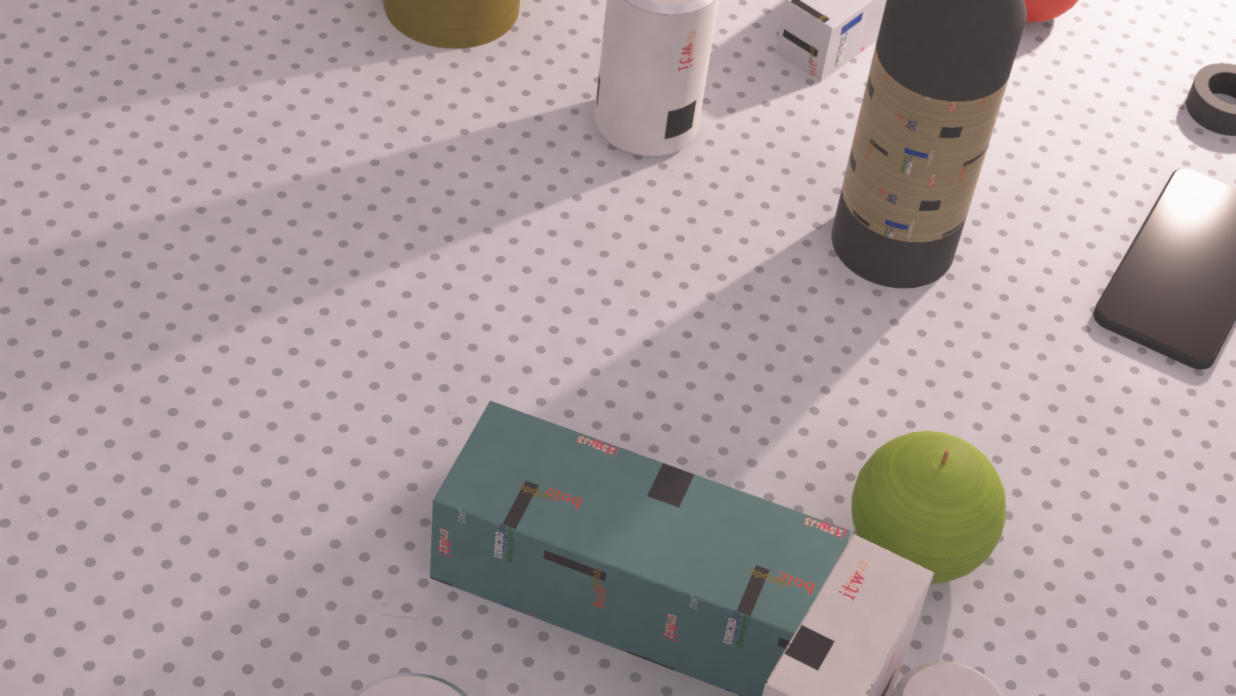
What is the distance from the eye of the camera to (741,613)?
997 millimetres

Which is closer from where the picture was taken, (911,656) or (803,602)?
(803,602)

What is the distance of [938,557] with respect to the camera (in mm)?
1056

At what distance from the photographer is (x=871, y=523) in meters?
1.066

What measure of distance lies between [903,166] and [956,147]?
0.032 meters

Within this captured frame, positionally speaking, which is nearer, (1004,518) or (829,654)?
(829,654)

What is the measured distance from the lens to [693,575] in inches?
39.71

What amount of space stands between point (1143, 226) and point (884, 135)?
0.710 ft

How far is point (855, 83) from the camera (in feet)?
4.465

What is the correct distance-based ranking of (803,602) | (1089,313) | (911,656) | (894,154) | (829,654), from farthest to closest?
(1089,313) → (894,154) → (911,656) → (803,602) → (829,654)

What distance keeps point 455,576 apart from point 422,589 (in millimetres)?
20

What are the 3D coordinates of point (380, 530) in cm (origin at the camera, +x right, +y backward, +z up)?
(-12.5, -109.3, -9.6)

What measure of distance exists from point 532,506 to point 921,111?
314mm

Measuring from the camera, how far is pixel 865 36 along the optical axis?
137.2 cm

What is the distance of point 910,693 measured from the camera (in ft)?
2.945

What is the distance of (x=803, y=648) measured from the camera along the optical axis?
0.870m

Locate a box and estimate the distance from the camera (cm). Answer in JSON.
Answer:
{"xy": [629, 549], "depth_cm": 101.5}

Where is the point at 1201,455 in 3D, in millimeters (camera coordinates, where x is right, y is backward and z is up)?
(330, -1178, -61)
